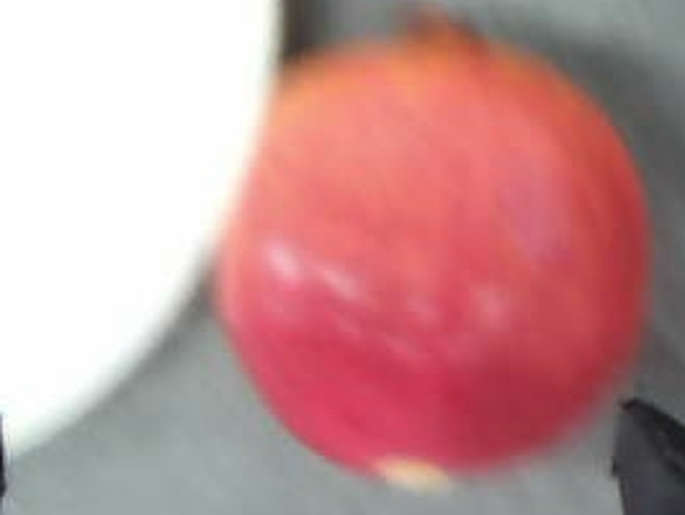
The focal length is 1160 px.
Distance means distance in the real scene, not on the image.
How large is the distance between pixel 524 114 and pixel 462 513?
0.302 feet

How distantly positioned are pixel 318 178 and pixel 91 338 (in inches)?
4.13

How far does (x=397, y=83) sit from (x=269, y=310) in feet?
0.143

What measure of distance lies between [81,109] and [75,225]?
1.21 inches

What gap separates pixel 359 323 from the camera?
0.185 metres

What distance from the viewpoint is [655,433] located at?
4.69 inches

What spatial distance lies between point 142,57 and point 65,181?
37mm

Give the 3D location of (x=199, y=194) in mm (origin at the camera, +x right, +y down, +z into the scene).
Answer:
(-33, -15, 267)

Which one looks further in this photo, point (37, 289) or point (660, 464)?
point (37, 289)

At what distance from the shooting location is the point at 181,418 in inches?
10.66

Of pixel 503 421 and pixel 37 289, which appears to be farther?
pixel 37 289

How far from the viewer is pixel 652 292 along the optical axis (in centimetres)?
23.4

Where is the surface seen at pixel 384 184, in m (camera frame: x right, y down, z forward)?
(0.007, -0.012, 0.186)

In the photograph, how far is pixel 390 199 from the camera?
0.185 m

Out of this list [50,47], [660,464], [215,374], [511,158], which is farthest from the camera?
[50,47]

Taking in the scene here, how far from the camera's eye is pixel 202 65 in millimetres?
276

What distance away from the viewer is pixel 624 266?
7.51 inches

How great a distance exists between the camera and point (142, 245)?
276 mm

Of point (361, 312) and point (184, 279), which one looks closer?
point (361, 312)

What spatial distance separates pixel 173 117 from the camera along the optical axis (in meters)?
0.279

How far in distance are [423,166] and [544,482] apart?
0.271ft

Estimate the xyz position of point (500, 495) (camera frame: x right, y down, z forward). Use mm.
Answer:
(32, 47, 239)

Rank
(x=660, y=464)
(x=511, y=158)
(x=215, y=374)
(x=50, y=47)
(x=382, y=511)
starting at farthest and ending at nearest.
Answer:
(x=50, y=47) → (x=215, y=374) → (x=382, y=511) → (x=511, y=158) → (x=660, y=464)
